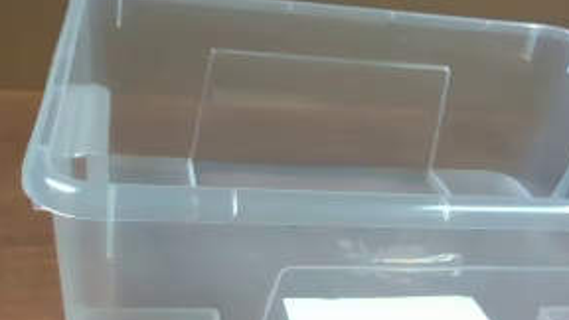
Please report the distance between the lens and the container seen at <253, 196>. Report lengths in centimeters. 22.9 centimeters
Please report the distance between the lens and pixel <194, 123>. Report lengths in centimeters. 48.4 centimeters
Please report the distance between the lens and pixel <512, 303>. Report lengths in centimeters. 29.1 centimeters
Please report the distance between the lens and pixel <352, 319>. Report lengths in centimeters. 28.1 centimeters
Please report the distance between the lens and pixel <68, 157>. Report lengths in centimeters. 25.2 centimeters
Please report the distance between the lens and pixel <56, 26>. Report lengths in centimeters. 56.0 centimeters
